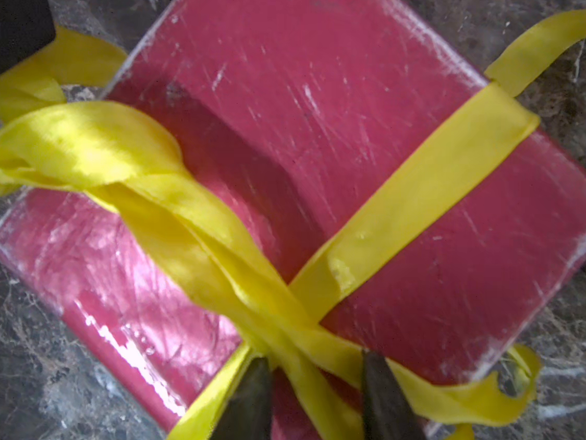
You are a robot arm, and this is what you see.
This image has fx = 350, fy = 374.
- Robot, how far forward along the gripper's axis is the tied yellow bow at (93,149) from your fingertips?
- 1.3 centimeters
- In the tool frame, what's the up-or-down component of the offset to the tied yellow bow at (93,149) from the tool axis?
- up 5.6 centimeters
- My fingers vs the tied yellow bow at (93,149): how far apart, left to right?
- left 5.3 centimeters
